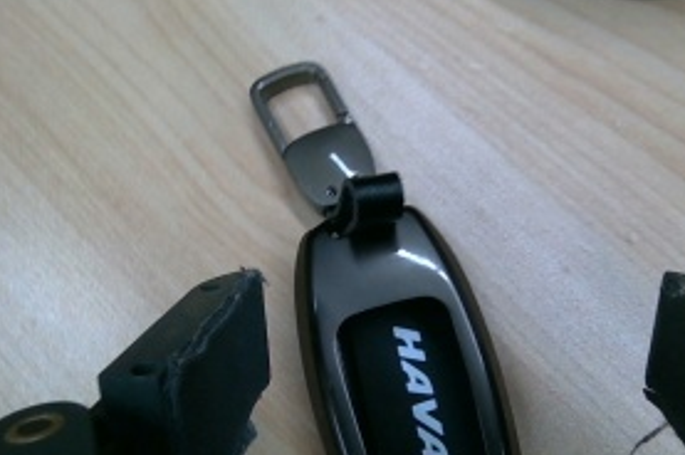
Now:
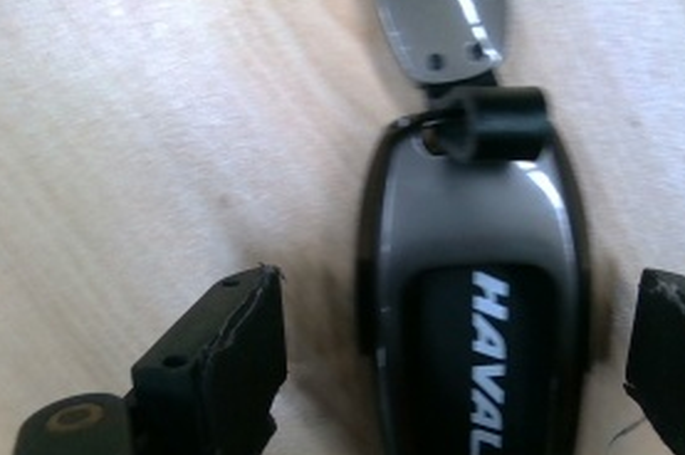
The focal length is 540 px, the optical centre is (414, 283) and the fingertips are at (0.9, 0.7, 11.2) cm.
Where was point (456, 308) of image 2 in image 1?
[384, 356]
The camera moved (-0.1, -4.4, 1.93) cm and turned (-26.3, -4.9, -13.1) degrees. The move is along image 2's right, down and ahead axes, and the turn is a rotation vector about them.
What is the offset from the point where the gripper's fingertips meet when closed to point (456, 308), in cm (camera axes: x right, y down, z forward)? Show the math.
In image 1: (384, 356)
Lens distortion: small
With the camera's turn undone = (384, 356) rotated by (26.3, 4.9, 13.1) degrees = (443, 100)
Shift in y = 100 − 308 = -208 px
Pixels from centre = 100 − 283 = -183 px
Depth = (focal length × move down − pixels from centre × move ahead) ÷ shift = (540 × (-4.4) − (-183) × 1.93) ÷ (-208) = (-2376 − (-353.19)) ÷ (-208) = -2022.81 ÷ (-208) = 9.7 cm
Right of the camera = (x − centre x) × depth ÷ focal length = (456 − 414) × 9.7 ÷ 540 = 0.8 cm
Down from the camera = (y − centre y) × depth ÷ focal length = (308 − 283) × 9.7 ÷ 540 = 0.4 cm
Offset = (right, down, depth) − fingertips = (0.8, 0.4, 9.7) − (0.9, 0.7, 11.2) = (-0.1, -0.3, -1.5) cm
Would the fingertips close on that exact spot? yes
